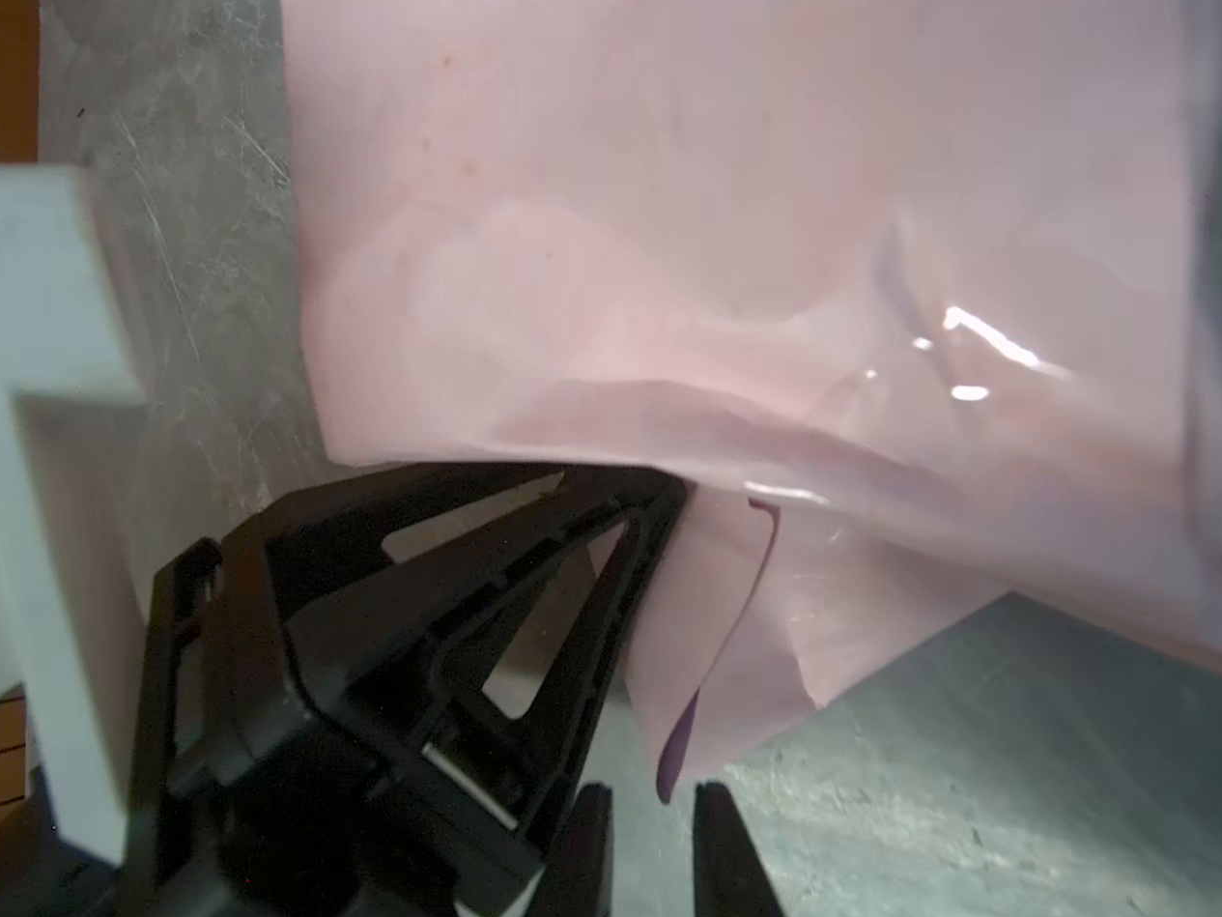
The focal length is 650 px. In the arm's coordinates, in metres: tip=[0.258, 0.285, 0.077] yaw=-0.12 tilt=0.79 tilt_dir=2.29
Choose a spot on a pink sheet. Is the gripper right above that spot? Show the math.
Pink sheet: at (750, 170)
Spot straight below the gripper: (801, 696)
Offset right in the picture ~ 0.025 m (measured parallel to the ground, though from here the point appears left of the landing spot)
Offset up in the picture ~ 0.079 m
Picture right, in the arm's axes = (cos(yaw), sin(yaw)) = (cos(-0.12), sin(-0.12)) = (0.993, -0.120)
Picture up, in the arm's axes = (-sin(yaw), cos(yaw)) = (0.120, 0.993)
Move = offset right * picture right + offset up * picture up = 0.025 * (0.993, -0.120) + 0.079 * (0.120, 0.993) = (0.034, 0.075) m
Target = tip + move = (0.258, 0.285) + (0.034, 0.075) = (0.292, 0.360) m
Distance to move = sqrt(0.034**2 + 0.075**2) = 0.082 m
Lined up (within 0.02 m)? 0.082 >= 0.02, so no
